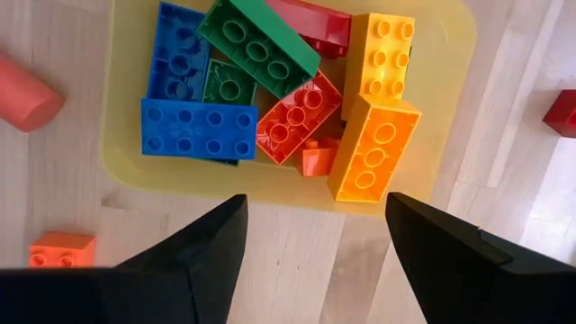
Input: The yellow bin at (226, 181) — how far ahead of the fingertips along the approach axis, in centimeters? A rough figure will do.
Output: 11 centimeters
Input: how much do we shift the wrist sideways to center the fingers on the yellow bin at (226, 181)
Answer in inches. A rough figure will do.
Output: Left: 2 inches
